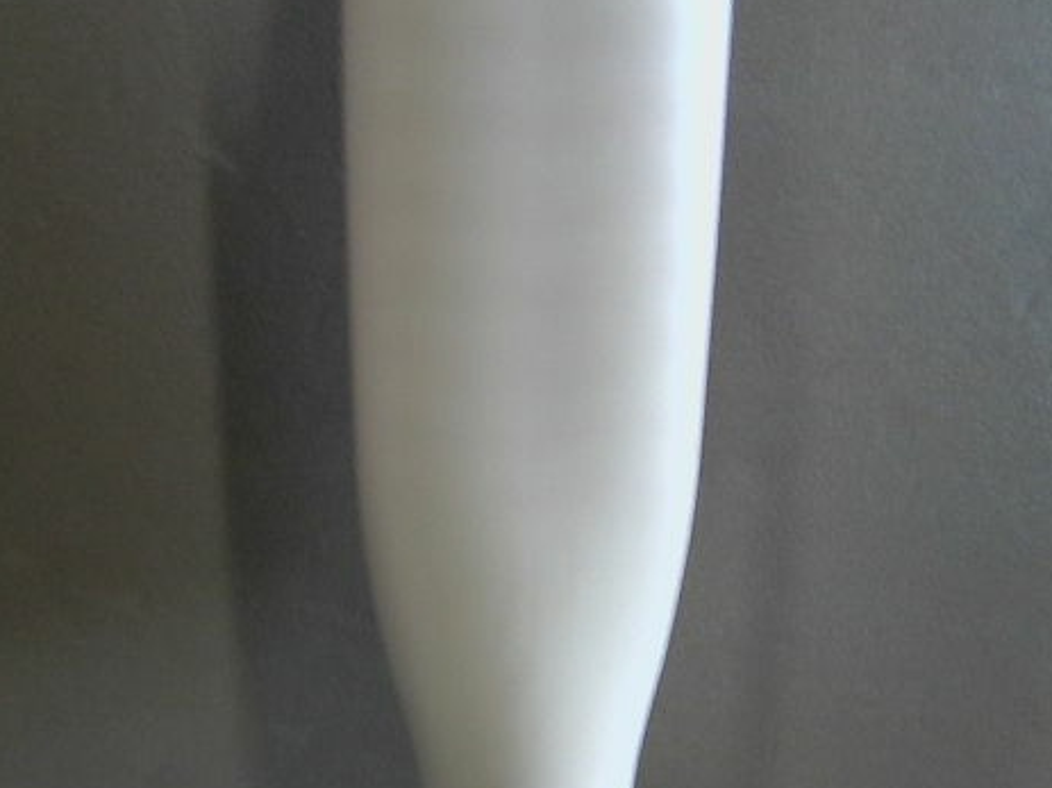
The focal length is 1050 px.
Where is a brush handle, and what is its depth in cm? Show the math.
Position in the image: (537, 19)
Edge pixels: (357, 422), (700, 422)
Apparent size = 700 - 357 = 343 px
Actual size ≈ 4.1 cm
Depth = focal length · actual size / apparent size = 1050 · 4.1 / 343 = 12.6 cm
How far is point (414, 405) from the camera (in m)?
0.119
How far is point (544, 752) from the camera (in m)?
0.116
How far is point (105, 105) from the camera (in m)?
0.182
